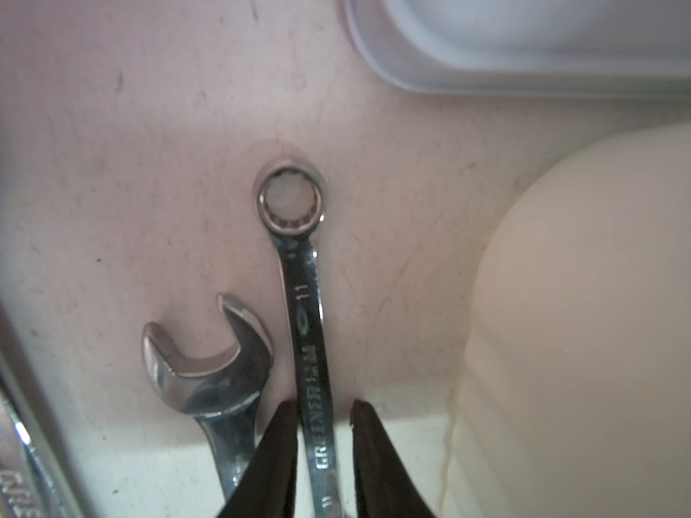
> Find a small wrench. Give the pixel, then the depth in inches. (Use "not visible" if it's out of view.)
(309, 331), 3 in
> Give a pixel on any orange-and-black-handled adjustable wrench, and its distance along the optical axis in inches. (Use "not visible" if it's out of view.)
not visible
